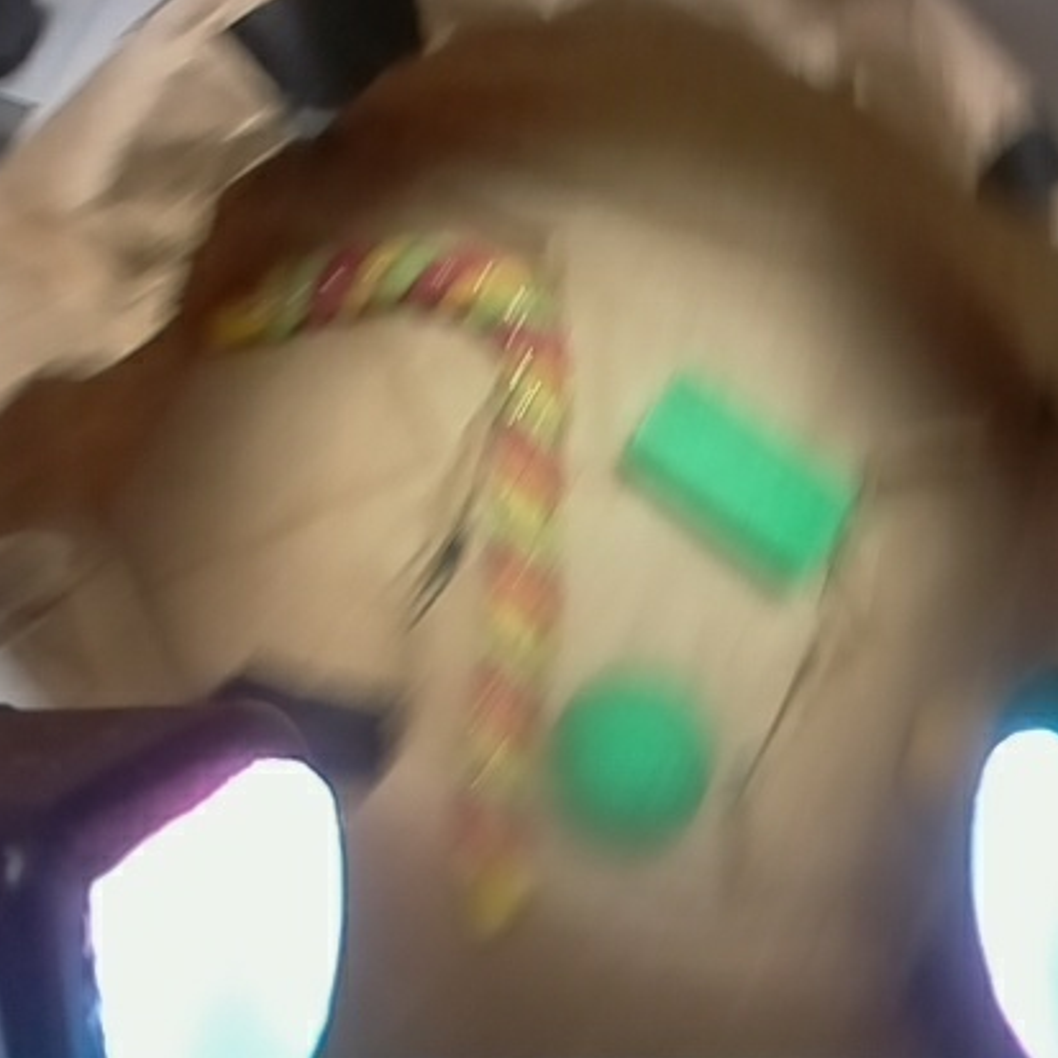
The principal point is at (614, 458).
Along the camera axes (x right, y down, z forward), how far is the ball from the camera in each direction? Give signed values in cm. 0.2, 8.0, 21.9
